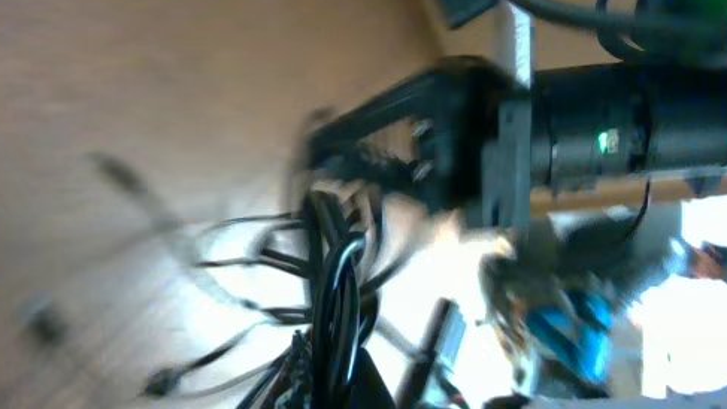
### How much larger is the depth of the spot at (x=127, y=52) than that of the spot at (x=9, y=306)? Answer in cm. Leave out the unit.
8.7

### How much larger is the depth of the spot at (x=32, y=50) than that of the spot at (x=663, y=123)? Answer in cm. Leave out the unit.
10.5

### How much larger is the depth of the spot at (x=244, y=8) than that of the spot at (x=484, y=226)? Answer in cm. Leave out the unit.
27.4

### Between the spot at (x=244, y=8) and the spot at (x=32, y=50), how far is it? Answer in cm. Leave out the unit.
22.0

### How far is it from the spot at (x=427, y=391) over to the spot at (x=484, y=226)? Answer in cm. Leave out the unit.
47.7

